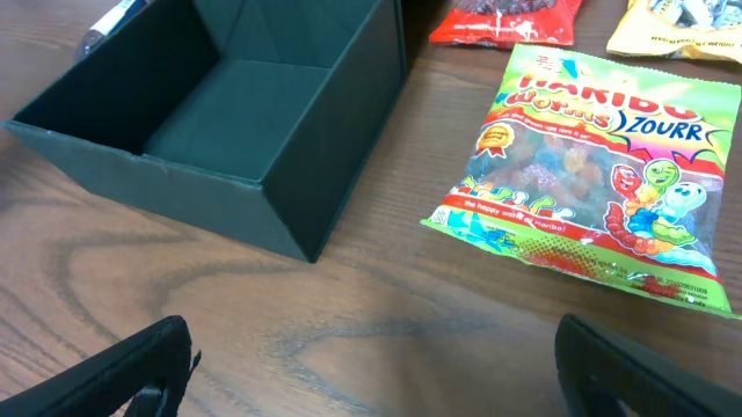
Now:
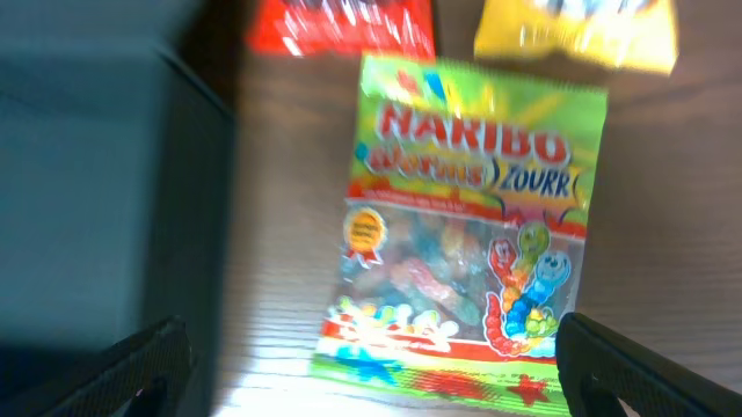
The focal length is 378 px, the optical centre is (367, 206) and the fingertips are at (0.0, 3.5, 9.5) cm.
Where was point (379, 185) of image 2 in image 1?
[514, 111]
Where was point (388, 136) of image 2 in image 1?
[526, 86]
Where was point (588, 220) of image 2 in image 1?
[725, 168]
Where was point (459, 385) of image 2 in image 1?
[572, 262]
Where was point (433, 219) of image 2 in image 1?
[558, 140]
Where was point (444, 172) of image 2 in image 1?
[573, 112]
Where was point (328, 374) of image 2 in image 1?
[437, 232]
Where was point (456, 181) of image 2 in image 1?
[583, 119]
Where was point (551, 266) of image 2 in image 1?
[682, 195]
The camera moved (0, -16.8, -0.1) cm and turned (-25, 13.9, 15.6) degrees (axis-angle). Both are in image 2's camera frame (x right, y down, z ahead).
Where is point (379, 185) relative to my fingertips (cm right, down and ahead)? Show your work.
In image 1: (514, 111)
Lens distortion: small
Corrected for the turn = (514, 111) rotated by (25, -13.9, -15.6) degrees = (378, -121)
Shift in y = -121 - 185 = -306 px
Pixels from centre = -121 - 206 = -327 px
Depth = (focal length · move down - pixels from centre · move ahead) / shift = (378 · (-16.8) - (-327) · (-0.1)) / (-306) = (-6350.4 - 32.7) / (-306) = -6383.1 / (-306) = 20.9 cm
Right of the camera = (x - centre x) · depth / focal length = (379 - 367) · 20.9 / 378 = 0.7 cm
Down from the camera = (y - centre y) · depth / focal length = (185 - 206) · 20.9 / 378 = -1.2 cm
From the fingertips = (right, down, depth) - fingertips = (0.7, -1.2, 20.9) - (0.0, 3.5, 9.5) = (0.7, -4.7, 11.4) cm
Is that point where the fingertips would close? no
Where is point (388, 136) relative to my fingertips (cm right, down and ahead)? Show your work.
In image 1: (526, 86)
Lens distortion: small
Corrected for the turn = (526, 86) rotated by (25, -13.9, -15.6) degrees = (386, -162)
Shift in y = -162 - 136 = -298 px
Pixels from centre = -162 - 206 = -368 px
Depth = (focal length · move down - pixels from centre · move ahead) / shift = (378 · (-16.8) - (-368) · (-0.1)) / (-298) = (-6350.4 - 36.8) / (-298) = -6387.2 / (-298) = 21.4 cm
Right of the camera = (x - centre x) · depth / focal length = (388 - 367) · 21.4 / 378 = 1.2 cm
Down from the camera = (y - centre y) · depth / focal length = (136 - 206) · 21.4 / 378 = -4.0 cm
From the fingertips = (right, down, depth) - fingertips = (1.2, -4.0, 21.4) - (0.0, 3.5, 9.5) = (1.2, -7.5, 11.9) cm
Is that point where the fingertips would close? no
